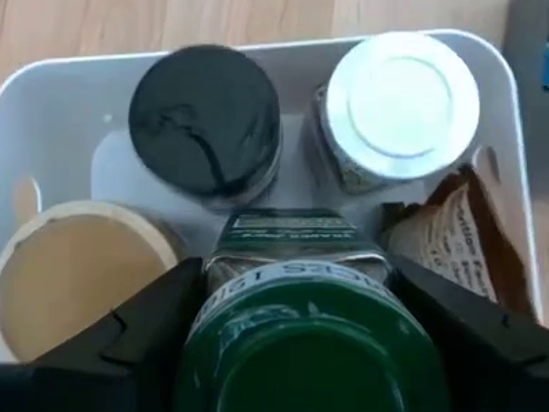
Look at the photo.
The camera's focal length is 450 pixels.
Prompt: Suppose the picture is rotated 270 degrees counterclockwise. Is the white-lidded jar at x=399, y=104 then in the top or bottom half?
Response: Bottom.

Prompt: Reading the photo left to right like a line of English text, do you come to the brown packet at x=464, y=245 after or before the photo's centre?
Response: After.

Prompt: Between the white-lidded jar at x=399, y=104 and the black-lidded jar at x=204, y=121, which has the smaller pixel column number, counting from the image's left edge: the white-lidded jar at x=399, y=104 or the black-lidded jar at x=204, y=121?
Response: The black-lidded jar.

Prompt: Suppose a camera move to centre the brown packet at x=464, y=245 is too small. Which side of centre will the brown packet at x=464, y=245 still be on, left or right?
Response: Right.

